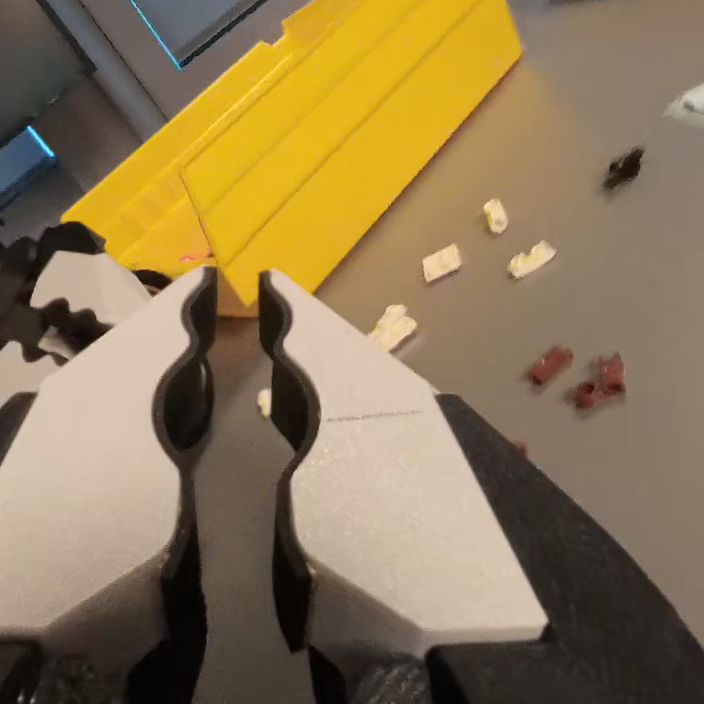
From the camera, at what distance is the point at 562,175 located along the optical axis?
11.91 inches

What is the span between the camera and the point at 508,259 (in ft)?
0.906

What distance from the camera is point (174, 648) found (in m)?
0.197

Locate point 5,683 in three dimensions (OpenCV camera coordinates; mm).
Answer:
(-33, 31, 56)

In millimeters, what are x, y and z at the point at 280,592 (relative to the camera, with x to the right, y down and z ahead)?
(-24, 72, 191)

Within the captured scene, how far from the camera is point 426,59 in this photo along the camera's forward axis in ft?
1.251

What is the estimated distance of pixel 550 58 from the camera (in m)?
0.422

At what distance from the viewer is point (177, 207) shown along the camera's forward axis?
0.472m

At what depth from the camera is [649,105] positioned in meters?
0.308

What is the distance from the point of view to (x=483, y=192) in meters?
0.331

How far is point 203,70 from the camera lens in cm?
277.3

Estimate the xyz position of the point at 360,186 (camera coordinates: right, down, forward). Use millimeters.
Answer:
(0, -94, 358)
